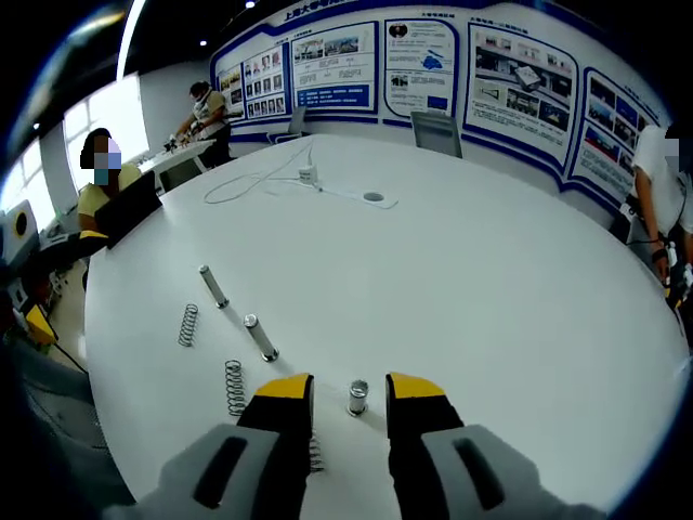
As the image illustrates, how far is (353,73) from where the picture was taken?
166.1cm

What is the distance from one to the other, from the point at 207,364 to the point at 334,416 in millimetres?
135

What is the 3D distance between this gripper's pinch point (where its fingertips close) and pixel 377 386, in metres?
0.066

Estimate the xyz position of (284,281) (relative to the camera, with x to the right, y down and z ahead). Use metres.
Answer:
(-0.082, 0.016, 0.271)

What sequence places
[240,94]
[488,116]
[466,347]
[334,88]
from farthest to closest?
[240,94] → [334,88] → [488,116] → [466,347]

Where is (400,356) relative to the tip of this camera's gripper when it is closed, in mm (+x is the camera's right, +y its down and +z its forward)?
(42, 21, 71)

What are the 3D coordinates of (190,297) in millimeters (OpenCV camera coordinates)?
(-213, 39, 246)

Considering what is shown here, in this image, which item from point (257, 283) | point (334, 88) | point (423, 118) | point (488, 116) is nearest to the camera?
point (257, 283)

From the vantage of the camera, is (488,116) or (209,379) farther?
(488,116)

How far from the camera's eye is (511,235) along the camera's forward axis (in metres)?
0.356

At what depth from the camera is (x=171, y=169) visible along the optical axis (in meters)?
1.602

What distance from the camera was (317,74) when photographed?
1.834 metres

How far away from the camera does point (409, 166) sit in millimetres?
626

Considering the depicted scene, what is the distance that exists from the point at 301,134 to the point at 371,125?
1002 mm

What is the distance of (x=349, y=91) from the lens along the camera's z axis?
1833 millimetres

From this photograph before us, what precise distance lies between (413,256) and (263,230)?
0.242 m

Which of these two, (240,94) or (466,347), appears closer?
(466,347)

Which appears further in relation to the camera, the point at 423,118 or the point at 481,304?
the point at 423,118

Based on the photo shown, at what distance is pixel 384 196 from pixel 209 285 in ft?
1.190

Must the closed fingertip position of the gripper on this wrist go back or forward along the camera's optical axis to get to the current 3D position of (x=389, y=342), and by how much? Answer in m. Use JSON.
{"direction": "forward", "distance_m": 0.083}

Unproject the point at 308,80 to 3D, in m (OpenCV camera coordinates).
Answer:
(-0.494, -2.170, 1.945)

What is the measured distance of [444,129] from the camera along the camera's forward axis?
1176mm

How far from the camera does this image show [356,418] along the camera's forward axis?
0.505 ft

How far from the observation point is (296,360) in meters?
0.194

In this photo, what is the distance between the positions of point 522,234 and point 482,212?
0.328 feet

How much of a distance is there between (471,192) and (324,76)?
2.396m

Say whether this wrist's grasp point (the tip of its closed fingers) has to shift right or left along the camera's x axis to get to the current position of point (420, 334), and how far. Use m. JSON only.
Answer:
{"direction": "right", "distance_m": 0.066}
